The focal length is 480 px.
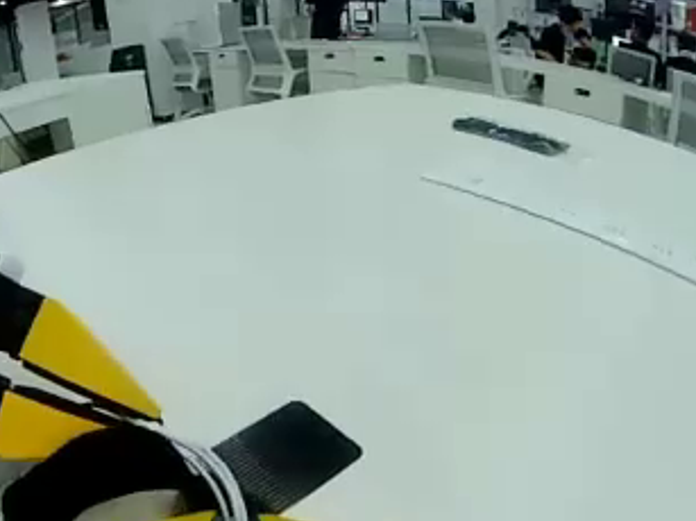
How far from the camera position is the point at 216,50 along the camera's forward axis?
3569 millimetres

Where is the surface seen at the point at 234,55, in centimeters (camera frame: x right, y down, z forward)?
(-81.6, -164.8, 347.7)

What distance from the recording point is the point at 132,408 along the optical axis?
0.134m

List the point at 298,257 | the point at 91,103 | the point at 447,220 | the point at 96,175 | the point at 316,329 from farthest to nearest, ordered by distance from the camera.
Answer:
the point at 91,103 > the point at 96,175 > the point at 447,220 > the point at 298,257 > the point at 316,329

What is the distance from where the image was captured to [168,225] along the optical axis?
329mm

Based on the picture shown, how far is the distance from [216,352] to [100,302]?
0.284 feet

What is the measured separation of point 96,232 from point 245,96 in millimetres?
3568

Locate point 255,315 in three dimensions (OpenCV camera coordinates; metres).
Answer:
(-0.046, 0.028, 0.233)

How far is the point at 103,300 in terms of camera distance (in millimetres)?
241

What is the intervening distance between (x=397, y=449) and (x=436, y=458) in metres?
0.015

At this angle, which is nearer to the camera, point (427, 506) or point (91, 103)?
point (427, 506)

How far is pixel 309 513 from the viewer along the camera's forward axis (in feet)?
0.451

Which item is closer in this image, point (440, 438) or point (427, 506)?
point (427, 506)

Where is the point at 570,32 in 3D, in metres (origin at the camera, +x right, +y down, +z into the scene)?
(2.253, -2.193, 3.895)

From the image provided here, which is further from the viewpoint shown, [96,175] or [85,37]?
[85,37]

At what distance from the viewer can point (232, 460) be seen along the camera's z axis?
154 millimetres

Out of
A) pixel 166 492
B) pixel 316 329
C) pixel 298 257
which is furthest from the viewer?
pixel 298 257

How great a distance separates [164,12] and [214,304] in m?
4.716

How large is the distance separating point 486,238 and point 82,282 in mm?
264

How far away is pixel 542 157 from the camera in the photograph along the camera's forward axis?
521mm

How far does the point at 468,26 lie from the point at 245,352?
2366 millimetres

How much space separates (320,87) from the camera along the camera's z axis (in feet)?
10.058

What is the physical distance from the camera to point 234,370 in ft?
0.645
